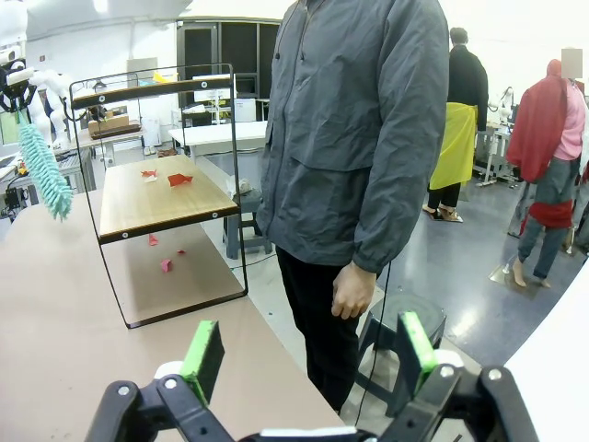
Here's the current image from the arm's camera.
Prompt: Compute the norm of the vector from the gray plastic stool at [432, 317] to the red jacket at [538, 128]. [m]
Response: It's about 1.371 m.

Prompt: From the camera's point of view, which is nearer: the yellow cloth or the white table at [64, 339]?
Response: Closer: the white table

